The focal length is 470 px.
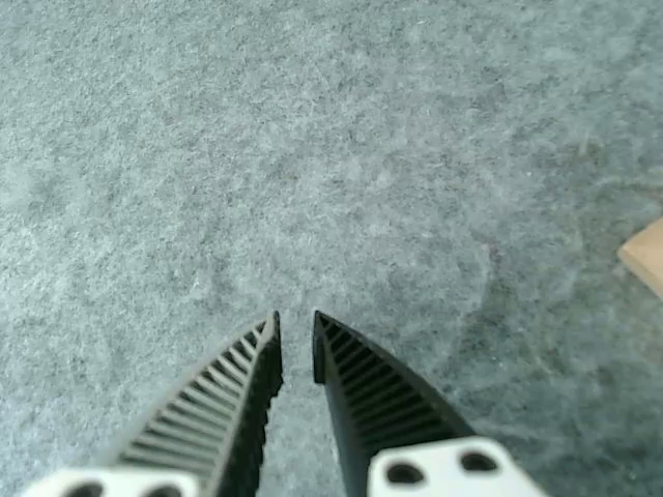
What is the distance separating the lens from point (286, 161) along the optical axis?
18.3 cm

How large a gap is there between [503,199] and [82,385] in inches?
6.68

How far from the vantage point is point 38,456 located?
0.180 metres

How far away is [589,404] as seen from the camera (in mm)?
135

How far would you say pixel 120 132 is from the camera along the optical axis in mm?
212

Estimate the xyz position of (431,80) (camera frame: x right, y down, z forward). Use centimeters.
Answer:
(4.1, -6.2, 17.6)

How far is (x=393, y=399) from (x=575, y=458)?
7.1 cm

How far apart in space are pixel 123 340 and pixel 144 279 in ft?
0.080

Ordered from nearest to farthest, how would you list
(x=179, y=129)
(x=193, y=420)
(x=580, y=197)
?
(x=193, y=420), (x=580, y=197), (x=179, y=129)

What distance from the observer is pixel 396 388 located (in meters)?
0.100

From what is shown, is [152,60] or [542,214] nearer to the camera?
[542,214]

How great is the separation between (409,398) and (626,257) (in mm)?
90

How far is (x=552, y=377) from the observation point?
0.139 meters

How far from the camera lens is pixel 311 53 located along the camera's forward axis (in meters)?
0.200

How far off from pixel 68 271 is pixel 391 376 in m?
0.154

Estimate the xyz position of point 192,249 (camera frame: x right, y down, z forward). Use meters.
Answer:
(-0.051, 0.001, 0.185)

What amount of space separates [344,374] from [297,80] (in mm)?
133

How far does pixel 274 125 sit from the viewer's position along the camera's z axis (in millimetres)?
192

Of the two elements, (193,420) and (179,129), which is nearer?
(193,420)

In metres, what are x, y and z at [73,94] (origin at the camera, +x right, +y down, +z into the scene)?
(-0.120, -0.073, 0.227)

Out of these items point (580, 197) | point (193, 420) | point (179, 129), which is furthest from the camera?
point (179, 129)

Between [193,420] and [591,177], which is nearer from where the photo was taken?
[193,420]

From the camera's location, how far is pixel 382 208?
0.541 feet
